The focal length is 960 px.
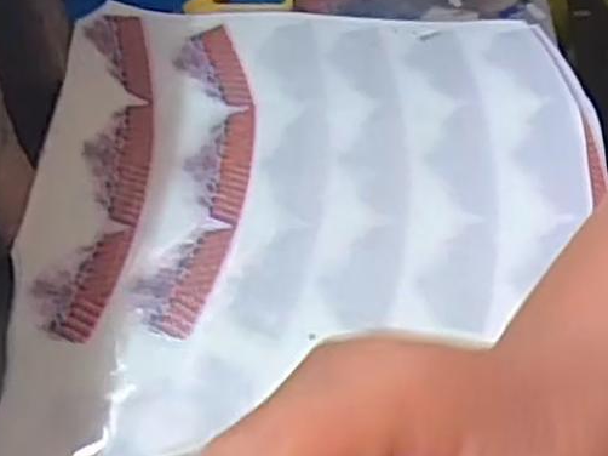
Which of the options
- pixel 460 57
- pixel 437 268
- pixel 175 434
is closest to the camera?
pixel 175 434

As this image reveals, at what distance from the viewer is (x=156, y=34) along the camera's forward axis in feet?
1.80

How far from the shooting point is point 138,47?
0.54m

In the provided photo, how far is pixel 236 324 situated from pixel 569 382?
218 mm

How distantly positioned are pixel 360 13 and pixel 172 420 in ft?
0.89

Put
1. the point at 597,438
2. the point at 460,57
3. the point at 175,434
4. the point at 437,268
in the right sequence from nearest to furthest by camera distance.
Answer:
1. the point at 597,438
2. the point at 175,434
3. the point at 437,268
4. the point at 460,57

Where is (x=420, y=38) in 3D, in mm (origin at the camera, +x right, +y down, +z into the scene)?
(69, -112, 559)

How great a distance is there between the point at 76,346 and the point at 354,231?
5.27 inches

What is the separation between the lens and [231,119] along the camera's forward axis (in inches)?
20.52

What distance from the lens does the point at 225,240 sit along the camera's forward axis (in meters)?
0.47

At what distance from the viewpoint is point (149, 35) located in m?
0.55

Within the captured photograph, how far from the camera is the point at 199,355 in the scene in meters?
0.43

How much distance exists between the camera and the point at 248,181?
490mm

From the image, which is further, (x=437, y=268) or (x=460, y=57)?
(x=460, y=57)

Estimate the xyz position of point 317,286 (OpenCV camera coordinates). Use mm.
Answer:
(7, 26, 444)

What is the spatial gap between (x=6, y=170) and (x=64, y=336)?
0.08m

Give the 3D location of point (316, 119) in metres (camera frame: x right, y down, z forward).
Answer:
(0.007, -0.058, 0.513)

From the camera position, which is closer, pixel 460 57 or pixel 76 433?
pixel 76 433

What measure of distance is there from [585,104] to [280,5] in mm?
186

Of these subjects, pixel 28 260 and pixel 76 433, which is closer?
pixel 76 433

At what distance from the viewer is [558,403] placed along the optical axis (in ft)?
0.77

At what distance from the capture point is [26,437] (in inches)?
16.26

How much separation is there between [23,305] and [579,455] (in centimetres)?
28.9
